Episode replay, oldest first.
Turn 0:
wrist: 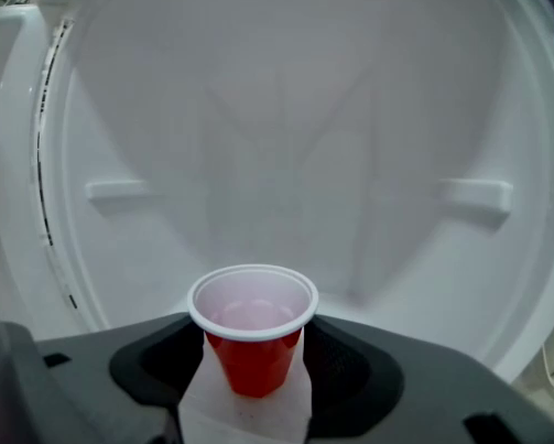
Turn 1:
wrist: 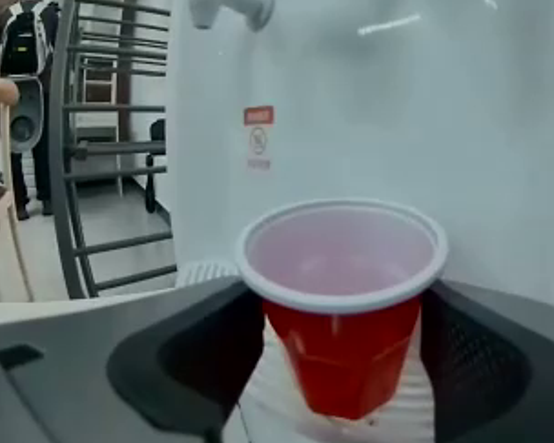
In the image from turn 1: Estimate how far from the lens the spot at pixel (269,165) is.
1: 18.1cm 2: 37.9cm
1
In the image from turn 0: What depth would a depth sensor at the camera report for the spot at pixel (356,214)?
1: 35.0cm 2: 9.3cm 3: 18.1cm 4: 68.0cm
3
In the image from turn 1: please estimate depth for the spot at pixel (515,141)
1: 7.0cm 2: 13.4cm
1
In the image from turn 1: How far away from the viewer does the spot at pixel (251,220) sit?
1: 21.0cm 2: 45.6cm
1
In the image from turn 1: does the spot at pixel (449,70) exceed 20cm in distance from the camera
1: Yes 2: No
2
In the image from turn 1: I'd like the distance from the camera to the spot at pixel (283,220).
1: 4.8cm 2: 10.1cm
2
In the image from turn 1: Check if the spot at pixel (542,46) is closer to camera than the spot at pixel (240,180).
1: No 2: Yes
2
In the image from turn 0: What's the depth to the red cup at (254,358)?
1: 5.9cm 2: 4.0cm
1
